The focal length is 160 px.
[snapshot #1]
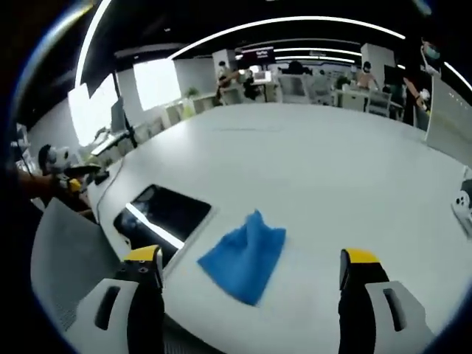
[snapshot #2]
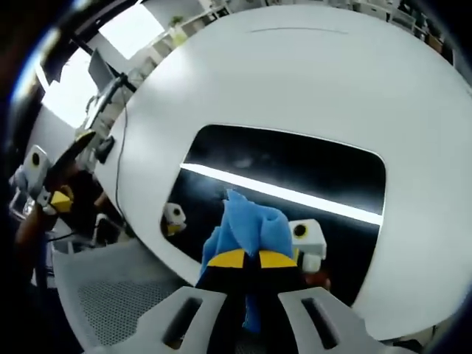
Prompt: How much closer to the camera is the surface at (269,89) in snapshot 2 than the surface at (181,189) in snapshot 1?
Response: 5.8 inches

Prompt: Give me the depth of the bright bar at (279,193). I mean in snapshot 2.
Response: 5.5 inches

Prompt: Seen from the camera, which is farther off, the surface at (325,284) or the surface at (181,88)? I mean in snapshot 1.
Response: the surface at (181,88)

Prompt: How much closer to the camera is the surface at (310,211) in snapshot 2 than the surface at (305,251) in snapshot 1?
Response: 2.2 inches

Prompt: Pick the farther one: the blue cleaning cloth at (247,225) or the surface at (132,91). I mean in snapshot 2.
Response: the surface at (132,91)

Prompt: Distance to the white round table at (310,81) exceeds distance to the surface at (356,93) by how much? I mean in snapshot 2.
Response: 1.2 inches

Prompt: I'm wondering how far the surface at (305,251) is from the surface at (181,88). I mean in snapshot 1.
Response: 203.1 inches

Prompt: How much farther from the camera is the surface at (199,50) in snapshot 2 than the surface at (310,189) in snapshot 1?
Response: 3.1 inches

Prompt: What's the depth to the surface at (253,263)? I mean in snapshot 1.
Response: 6.7 inches

